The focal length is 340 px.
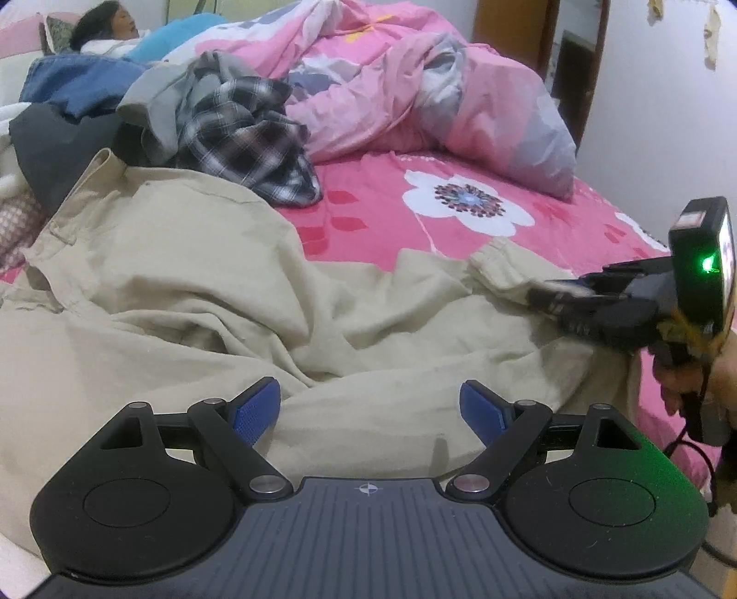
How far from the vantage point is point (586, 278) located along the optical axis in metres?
0.261

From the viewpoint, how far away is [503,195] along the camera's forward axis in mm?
629

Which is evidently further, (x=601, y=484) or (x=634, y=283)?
(x=634, y=283)

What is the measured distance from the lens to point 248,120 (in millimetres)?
401

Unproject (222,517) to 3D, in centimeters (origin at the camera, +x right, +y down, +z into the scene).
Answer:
(-2.7, 3.9, 5.0)

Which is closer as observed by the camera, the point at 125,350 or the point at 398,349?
the point at 125,350

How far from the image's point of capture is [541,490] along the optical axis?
0.056 metres

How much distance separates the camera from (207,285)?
23.1 centimetres

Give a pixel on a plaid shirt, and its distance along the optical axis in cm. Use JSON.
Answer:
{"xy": [244, 134], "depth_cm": 39.7}

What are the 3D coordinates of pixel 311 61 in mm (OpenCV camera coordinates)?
(-136, -564, 652)

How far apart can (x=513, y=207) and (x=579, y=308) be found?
1.412 feet

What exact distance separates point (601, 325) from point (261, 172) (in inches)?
17.44

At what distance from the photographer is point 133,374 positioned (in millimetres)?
191

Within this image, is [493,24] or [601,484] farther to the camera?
[493,24]

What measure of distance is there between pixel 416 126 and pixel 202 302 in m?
0.666

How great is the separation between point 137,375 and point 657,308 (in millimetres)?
341

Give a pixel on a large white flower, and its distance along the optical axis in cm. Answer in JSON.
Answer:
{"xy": [468, 203], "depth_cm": 56.8}

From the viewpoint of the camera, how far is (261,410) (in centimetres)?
11.9

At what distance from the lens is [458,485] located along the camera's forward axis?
62 mm
